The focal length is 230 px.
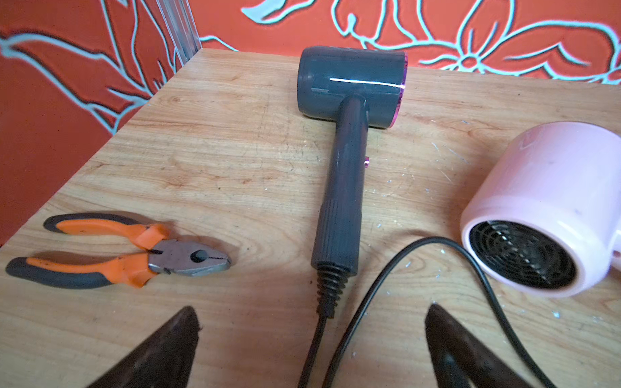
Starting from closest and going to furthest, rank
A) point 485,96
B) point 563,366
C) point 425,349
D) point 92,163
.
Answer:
point 425,349
point 563,366
point 92,163
point 485,96

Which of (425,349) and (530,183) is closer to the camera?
(425,349)

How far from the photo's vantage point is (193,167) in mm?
238

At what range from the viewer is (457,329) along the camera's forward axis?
80 millimetres

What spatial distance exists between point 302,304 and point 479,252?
13.7 centimetres

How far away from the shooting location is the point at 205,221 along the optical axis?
0.20m

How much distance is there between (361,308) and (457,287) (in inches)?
3.02

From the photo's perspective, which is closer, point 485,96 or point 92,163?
point 92,163

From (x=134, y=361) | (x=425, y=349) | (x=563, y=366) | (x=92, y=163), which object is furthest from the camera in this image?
(x=92, y=163)

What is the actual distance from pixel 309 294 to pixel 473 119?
0.29 m

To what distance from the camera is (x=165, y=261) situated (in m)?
0.16

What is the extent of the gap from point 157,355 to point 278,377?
0.303 ft

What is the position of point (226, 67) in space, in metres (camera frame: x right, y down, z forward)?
(-0.137, -0.193, 0.365)

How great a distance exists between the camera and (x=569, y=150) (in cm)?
15.6

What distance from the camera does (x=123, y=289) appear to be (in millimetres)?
167

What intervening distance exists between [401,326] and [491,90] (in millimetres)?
344

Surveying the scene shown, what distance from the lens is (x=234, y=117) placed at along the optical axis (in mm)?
289

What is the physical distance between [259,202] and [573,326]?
0.811 feet

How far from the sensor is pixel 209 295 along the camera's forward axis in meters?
0.17

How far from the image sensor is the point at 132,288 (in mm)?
167

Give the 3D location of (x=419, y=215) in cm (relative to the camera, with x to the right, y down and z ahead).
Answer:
(9.9, 1.8, 20.6)

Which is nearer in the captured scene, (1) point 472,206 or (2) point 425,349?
(2) point 425,349

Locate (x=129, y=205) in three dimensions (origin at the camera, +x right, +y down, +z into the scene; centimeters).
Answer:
(-17.0, 1.0, 21.2)
